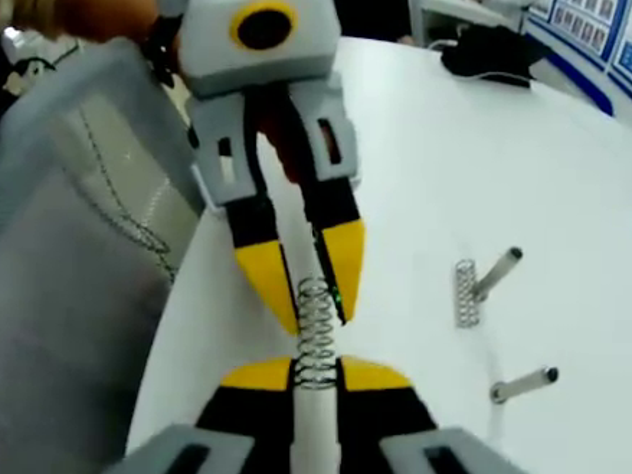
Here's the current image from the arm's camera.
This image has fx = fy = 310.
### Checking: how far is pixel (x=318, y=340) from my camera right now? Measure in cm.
approx. 13.0 centimeters

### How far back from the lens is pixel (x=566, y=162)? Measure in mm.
approx. 333 millimeters

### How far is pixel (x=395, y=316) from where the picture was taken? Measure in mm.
approx. 201 millimeters

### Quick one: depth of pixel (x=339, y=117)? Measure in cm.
approx. 14.5 centimeters

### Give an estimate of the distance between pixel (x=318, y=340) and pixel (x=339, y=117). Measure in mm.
approx. 108 millimeters

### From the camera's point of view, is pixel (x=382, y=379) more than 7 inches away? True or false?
false

